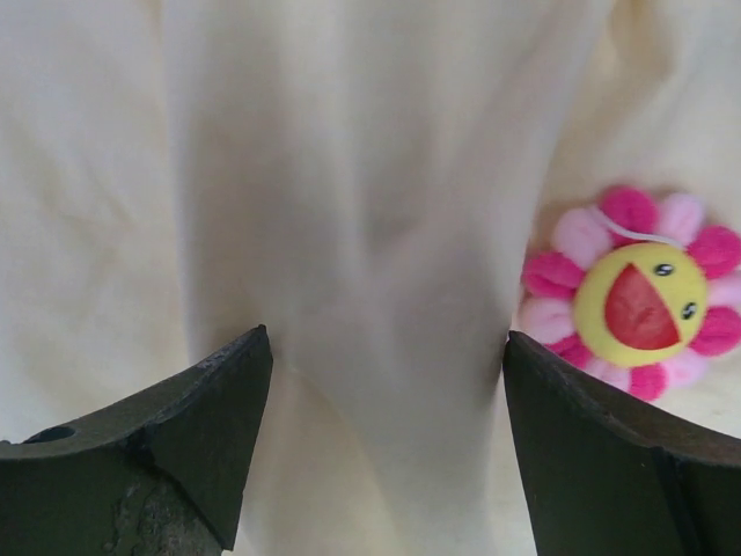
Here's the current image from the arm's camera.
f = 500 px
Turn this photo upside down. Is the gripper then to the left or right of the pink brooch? right
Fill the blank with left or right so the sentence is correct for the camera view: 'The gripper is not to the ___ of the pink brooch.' right
